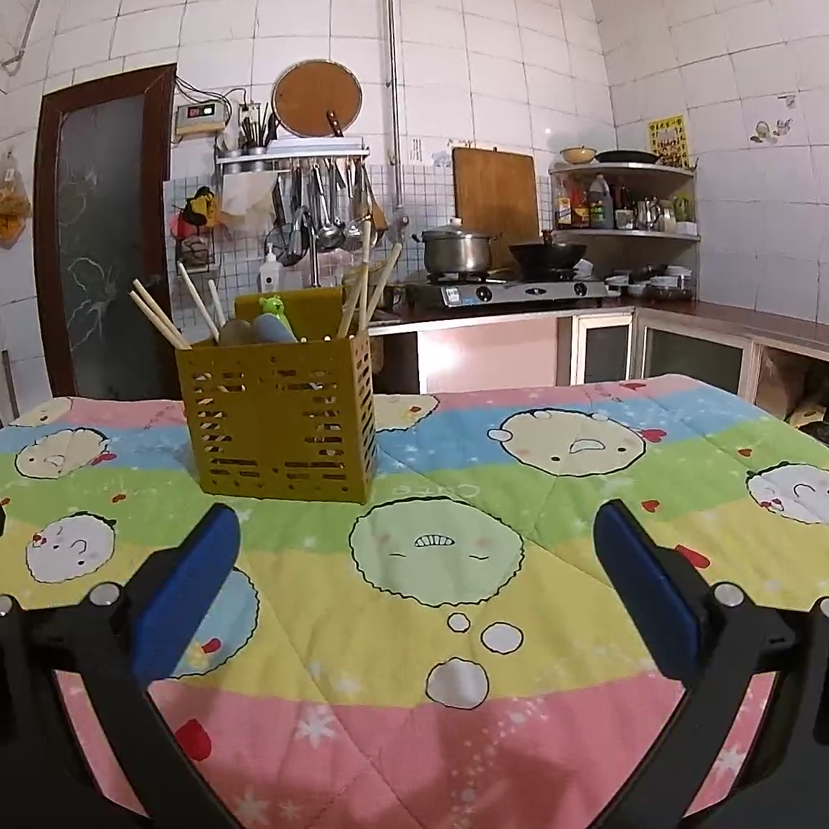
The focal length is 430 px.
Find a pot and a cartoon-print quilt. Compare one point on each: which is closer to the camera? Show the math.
Pot: pixel (453, 249), depth ≈ 142.6 cm
Cartoon-print quilt: pixel (434, 652), depth ≈ 18.3 cm
Comparison: 18.3 < 142.6
Closer to the camera: cartoon-print quilt
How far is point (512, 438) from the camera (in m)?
0.412
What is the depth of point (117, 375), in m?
1.478
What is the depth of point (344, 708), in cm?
15.0
